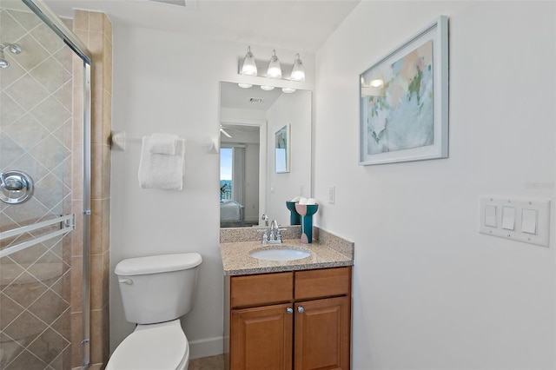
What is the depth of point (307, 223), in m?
1.996
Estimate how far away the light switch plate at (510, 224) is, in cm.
77.1
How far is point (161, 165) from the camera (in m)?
1.781
